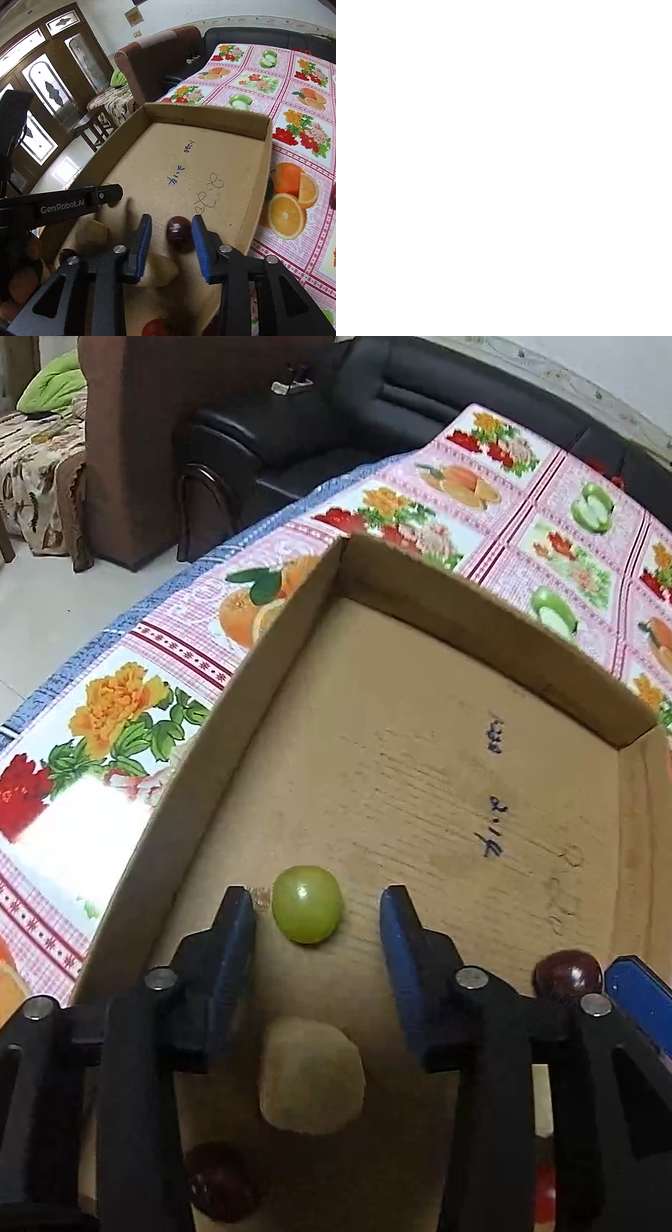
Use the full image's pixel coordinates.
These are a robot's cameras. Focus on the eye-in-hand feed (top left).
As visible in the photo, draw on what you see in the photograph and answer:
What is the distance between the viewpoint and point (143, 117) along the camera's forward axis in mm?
265

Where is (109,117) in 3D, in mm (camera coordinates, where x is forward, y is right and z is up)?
(1734, -684, 601)

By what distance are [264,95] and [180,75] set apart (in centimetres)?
107.5

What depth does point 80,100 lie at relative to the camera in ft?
8.168

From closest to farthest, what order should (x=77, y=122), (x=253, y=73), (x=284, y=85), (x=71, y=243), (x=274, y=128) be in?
(x=71, y=243) < (x=274, y=128) < (x=284, y=85) < (x=253, y=73) < (x=77, y=122)

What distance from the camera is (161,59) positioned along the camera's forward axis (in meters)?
1.140

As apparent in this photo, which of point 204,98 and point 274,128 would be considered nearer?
point 274,128

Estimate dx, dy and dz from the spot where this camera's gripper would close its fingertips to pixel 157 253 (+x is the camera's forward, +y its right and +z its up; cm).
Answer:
(0.7, -1.3, -3.5)

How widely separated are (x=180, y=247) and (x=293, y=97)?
0.321 meters

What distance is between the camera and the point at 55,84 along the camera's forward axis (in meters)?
1.975

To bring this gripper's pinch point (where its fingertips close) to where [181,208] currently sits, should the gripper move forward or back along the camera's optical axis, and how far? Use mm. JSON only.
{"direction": "forward", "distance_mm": 31}

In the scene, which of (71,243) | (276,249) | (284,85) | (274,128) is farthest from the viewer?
(284,85)

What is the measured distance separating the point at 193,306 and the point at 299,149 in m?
0.213

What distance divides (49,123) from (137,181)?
2.966 m

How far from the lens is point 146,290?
0.368ft

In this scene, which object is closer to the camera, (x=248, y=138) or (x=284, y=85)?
(x=248, y=138)

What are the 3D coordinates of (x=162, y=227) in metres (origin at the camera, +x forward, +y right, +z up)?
(0.150, -0.006, -0.058)

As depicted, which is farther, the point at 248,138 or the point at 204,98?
the point at 204,98

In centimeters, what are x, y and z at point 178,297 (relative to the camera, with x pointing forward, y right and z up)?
(10.2, 0.9, -10.9)

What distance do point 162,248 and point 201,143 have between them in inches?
5.50

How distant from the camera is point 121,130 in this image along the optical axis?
23.8 centimetres

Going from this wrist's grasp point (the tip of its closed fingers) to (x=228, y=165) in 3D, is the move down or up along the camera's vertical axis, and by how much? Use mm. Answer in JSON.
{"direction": "up", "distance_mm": 48}

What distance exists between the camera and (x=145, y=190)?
0.186 meters

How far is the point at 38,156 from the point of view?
219.9 cm

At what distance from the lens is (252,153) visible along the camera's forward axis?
0.173m

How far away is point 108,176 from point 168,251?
0.142 meters

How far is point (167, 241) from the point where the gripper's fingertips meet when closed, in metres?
0.028
